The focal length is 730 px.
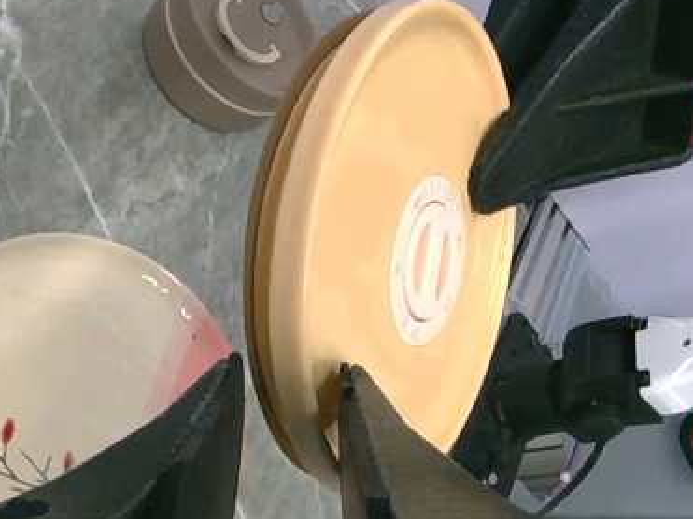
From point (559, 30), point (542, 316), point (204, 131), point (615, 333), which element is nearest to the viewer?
point (559, 30)

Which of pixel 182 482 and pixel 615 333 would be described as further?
pixel 615 333

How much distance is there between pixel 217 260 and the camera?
50.2 centimetres

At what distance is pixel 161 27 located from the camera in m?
0.487

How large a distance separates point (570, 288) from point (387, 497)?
0.790m

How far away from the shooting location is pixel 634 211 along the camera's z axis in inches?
32.84

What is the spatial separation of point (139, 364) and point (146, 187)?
4.81 inches

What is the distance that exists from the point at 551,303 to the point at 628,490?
0.218m

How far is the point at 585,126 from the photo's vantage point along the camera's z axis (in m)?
0.216

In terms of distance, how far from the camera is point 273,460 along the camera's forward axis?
0.484 metres

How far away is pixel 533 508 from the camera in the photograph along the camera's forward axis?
2.164 feet

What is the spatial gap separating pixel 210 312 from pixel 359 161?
0.349 metres

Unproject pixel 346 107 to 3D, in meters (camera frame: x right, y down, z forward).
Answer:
(0.000, -0.027, 0.133)

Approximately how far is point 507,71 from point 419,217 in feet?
0.223

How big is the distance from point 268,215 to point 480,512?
0.072 meters

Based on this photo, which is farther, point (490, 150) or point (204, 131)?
point (204, 131)

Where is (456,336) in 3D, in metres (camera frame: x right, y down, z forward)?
(0.030, 0.021, 0.200)

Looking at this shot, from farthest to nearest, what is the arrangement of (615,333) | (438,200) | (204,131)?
1. (615,333)
2. (204,131)
3. (438,200)

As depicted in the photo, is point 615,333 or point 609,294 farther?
point 609,294

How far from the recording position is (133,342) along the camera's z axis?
1.408ft

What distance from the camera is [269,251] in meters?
0.132

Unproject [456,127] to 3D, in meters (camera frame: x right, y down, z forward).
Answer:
(0.027, -0.032, 0.184)

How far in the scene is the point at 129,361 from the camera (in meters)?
0.424
